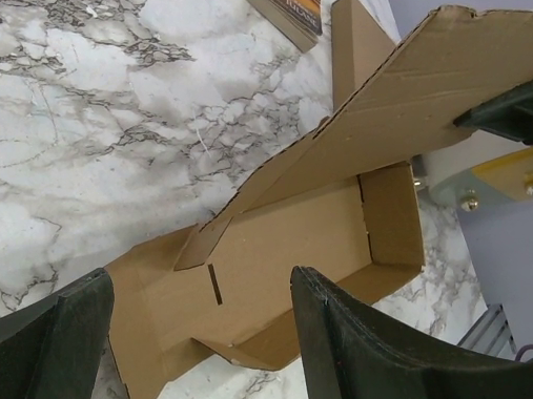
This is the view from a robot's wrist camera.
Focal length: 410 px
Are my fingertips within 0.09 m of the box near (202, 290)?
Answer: No
